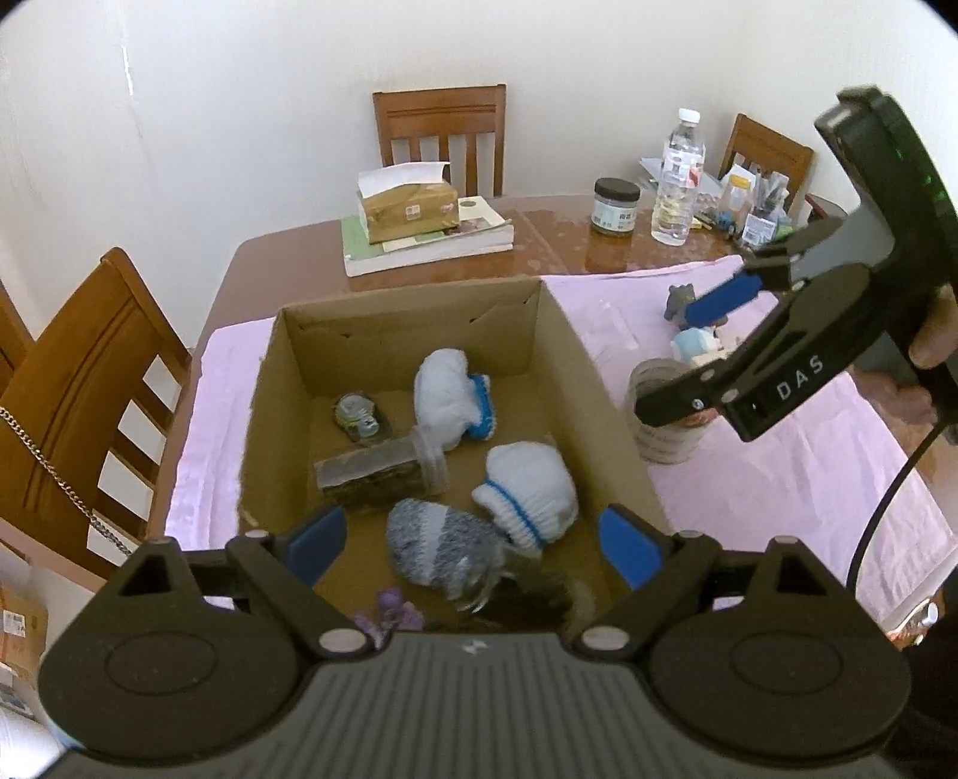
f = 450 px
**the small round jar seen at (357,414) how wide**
approx. 36 mm

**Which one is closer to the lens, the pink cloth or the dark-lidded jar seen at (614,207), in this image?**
the pink cloth

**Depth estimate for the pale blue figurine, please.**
approx. 402 mm

